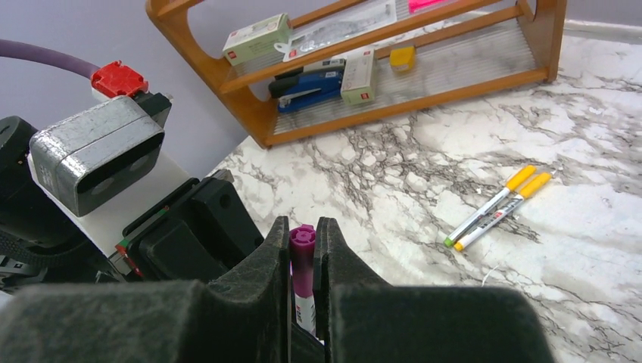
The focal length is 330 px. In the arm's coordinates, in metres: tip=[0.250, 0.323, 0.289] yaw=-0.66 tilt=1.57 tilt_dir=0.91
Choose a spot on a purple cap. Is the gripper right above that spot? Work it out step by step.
Purple cap: pixel (301, 234)
Spot straight below the gripper: (425, 353)
Offset right in the image ≈ 0.003 m
Offset up in the image ≈ -0.013 m (measured in the arm's xy plane; from this camera angle, the point appears above the landing spot)
Image right, in the arm's axes = (cos(yaw), sin(yaw)) = (cos(-0.66), sin(-0.66)) = (0.790, -0.613)
Image up, in the arm's axes = (-sin(yaw), cos(yaw)) = (0.613, 0.790)
Move = offset right · image right + offset up · image up = 0.003 · (0.790, -0.613) + (-0.013) · (0.613, 0.790) = (-0.006, -0.012) m
Target = tip + move = (0.250, 0.323) + (-0.006, -0.012) = (0.244, 0.311) m
Length of the move = √((-0.006)² + (-0.012)²) = 0.013 m
Lined up (within 0.02 m)? 0.013 < 0.02, so yes
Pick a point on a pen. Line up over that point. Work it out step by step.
Pen: pixel (527, 172)
Spot straight below the gripper: (425, 353)
Offset right in the image ≈ 0.165 m
Offset up in the image ≈ 0.182 m
Image right, in the arm's axes = (cos(yaw), sin(yaw)) = (cos(-0.66), sin(-0.66)) = (0.790, -0.613)
Image up, in the arm's axes = (-sin(yaw), cos(yaw)) = (0.613, 0.790)
Move = offset right · image right + offset up · image up = 0.165 · (0.790, -0.613) + 0.182 · (0.613, 0.790) = (0.242, 0.043) m
Target = tip + move = (0.250, 0.323) + (0.242, 0.043) = (0.492, 0.366) m
Length of the move = √(0.242² + 0.043²) = 0.246 m
Already lined up (within 0.02 m)? 0.246 ≥ 0.02, so no
